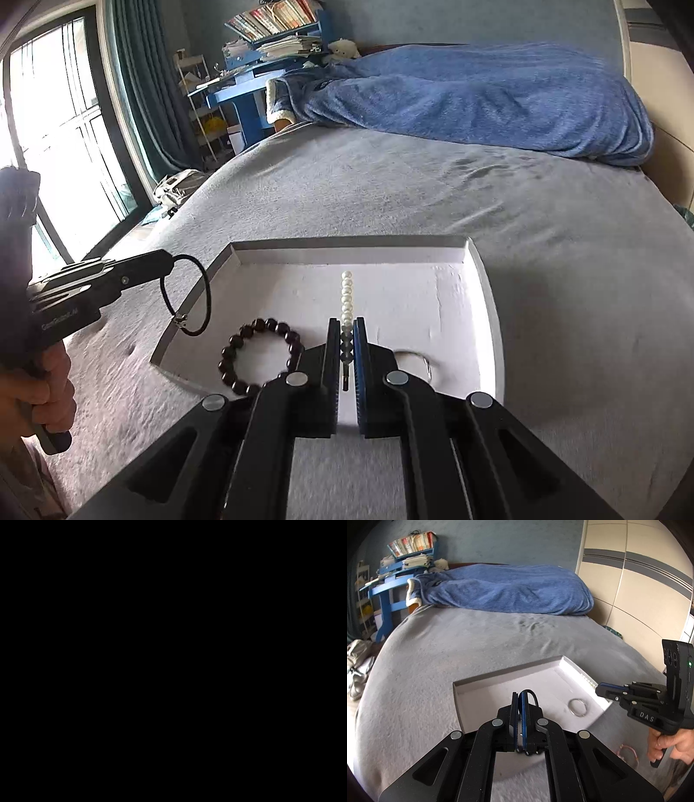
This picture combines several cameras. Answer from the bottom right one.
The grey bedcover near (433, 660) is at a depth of 12.4 inches.
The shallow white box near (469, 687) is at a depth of 10.0 inches.
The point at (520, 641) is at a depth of 18.5 inches.
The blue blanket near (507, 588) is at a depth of 30.5 inches.
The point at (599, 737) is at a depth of 8.1 inches.
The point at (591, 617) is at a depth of 60.2 inches.
